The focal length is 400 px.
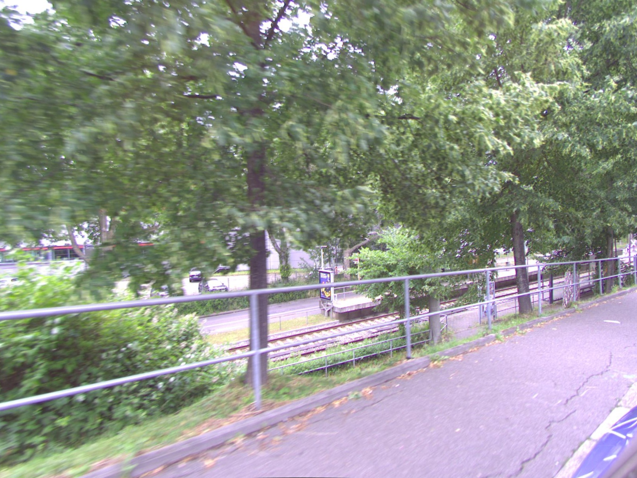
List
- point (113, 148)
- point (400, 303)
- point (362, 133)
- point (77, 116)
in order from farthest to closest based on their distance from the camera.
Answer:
point (400, 303) > point (113, 148) > point (77, 116) > point (362, 133)

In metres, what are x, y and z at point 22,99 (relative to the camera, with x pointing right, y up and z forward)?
(-2.12, 0.96, 2.73)

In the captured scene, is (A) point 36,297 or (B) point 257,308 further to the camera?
(B) point 257,308

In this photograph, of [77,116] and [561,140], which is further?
[561,140]

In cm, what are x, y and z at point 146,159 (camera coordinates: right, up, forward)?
(-154, 69, 347)

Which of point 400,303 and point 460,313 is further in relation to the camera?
point 460,313

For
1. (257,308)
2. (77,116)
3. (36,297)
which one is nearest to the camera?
(77,116)

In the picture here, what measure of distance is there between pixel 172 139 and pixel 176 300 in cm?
623

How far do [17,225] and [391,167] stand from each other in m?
3.77

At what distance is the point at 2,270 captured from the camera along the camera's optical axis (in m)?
5.10

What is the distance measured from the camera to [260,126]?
2624 millimetres

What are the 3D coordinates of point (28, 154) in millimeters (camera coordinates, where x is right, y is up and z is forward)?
(-1936, 543, 2555)

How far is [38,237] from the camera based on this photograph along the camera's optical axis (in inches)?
103

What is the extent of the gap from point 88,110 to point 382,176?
3789 mm

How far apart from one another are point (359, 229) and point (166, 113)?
340cm

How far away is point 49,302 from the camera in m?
4.89

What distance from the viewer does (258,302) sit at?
3358 centimetres

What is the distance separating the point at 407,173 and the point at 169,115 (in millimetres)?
3014

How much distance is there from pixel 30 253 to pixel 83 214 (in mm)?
3515

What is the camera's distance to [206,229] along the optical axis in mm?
3025

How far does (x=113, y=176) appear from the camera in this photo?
297 centimetres

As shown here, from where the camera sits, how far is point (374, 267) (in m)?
17.4

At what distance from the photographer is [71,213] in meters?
2.57
